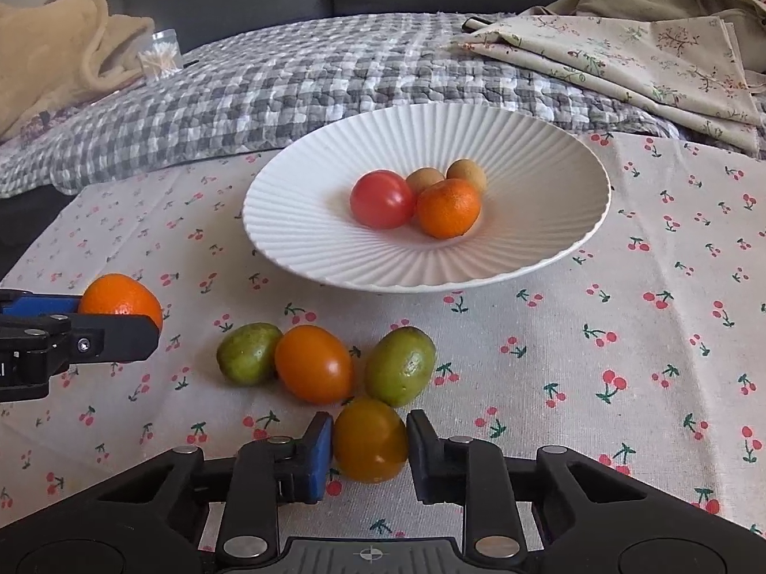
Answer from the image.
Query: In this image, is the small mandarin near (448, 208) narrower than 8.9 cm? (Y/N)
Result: Y
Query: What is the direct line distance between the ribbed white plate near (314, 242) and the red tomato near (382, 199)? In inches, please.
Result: 2 in
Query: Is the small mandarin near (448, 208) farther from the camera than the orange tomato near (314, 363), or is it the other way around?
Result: The small mandarin
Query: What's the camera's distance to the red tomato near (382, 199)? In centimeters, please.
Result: 24 cm
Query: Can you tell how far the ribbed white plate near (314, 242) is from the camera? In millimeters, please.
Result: 226 mm
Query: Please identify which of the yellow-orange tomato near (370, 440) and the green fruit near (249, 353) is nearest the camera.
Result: The yellow-orange tomato
